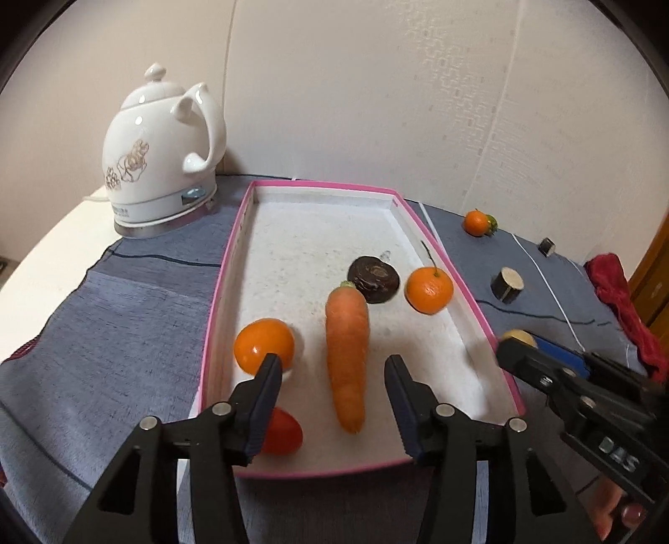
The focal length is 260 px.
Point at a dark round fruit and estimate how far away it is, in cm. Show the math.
Pixel: (373, 278)
Endpoints: (357, 258), (391, 298)
Apparent size = sqrt((391 - 357)^2 + (298 - 258)^2) = 52 px
Physical size: about 4.2 cm
Depth = focal length * physical size / apparent size = 260 * 4.2 / 52 = 21.0 cm
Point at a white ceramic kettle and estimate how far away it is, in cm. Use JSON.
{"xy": [163, 159], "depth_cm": 18.6}
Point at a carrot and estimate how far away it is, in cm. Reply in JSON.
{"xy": [347, 356], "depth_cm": 14.4}
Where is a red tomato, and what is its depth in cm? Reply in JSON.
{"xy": [282, 431], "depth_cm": 10.6}
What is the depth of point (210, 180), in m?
0.262
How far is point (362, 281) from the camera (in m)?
0.191
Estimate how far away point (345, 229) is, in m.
0.278
